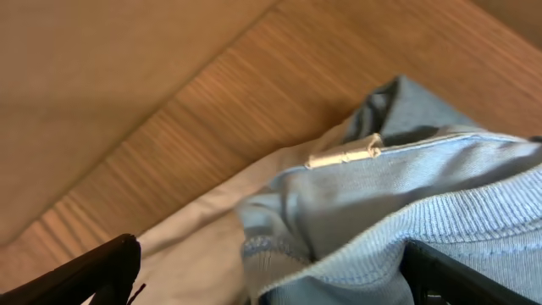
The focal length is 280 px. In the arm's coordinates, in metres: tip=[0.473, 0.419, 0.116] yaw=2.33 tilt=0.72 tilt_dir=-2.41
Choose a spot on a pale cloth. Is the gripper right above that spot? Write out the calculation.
Pale cloth: at (190, 241)
Going straight down, the gripper lands at: (265, 238)
Error right in the picture ≈ -0.049 m
Error up in the picture ≈ -0.003 m
Picture right, in the arm's axes = (cos(yaw), sin(yaw)) = (cos(2.33), sin(2.33)) = (-0.688, 0.725)
Picture up, in the arm's axes = (-sin(yaw), cos(yaw)) = (-0.725, -0.688)
Move = error right × picture right + error up × picture up = -0.049 × (-0.688, 0.725) + (-0.003) × (-0.725, -0.688) = (0.036, -0.033) m
New position = tip + move = (0.473, 0.419) + (0.036, -0.033) = (0.509, 0.386) m
Length of the move = √(0.036² + (-0.033)²) = 0.049 m
Lined up (within 0.02 m)? 0.049 ≥ 0.02, so no
